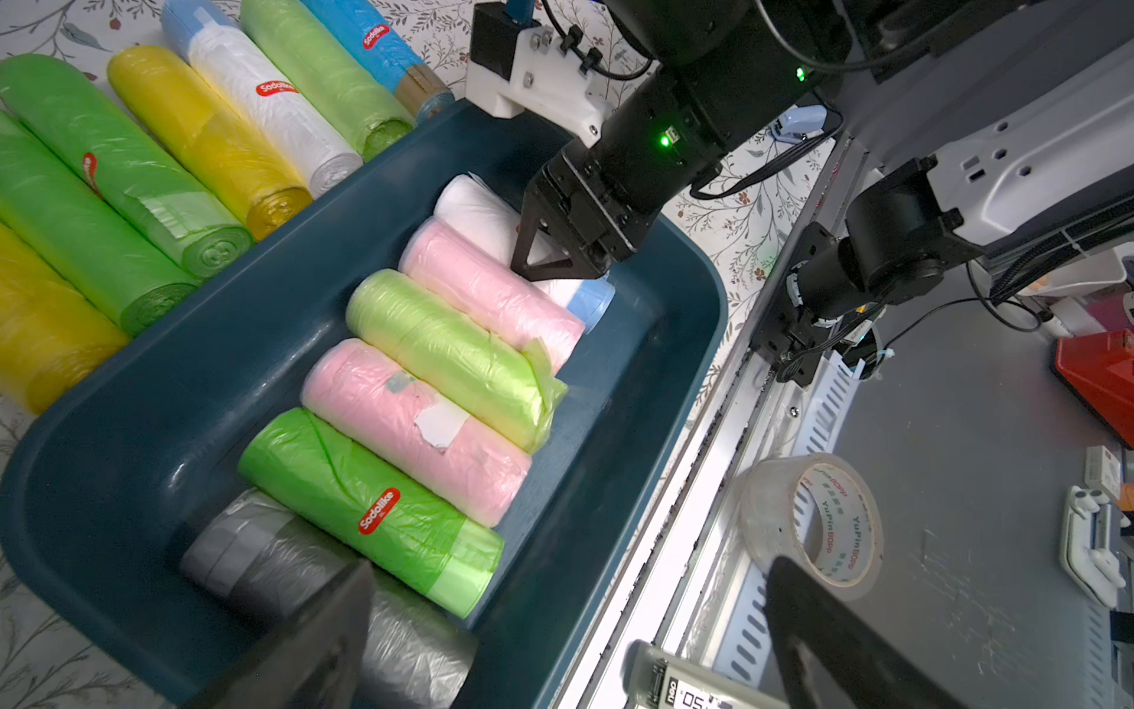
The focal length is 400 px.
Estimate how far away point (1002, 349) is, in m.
0.520
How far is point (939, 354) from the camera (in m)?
0.477
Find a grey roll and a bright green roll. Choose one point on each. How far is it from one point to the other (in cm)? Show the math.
Grey roll: pixel (277, 565), depth ≈ 19.5 cm
Bright green roll: pixel (367, 509), depth ≈ 21.1 cm
Gap across the image ≈ 4.1 cm
Depth gap = 21.1 − 19.5 = 1.6 cm
Straight-line distance = √(gap across the image² + depth gap²) = √(4.1² + 1.6²) = 4.4 cm
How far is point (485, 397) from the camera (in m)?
0.240
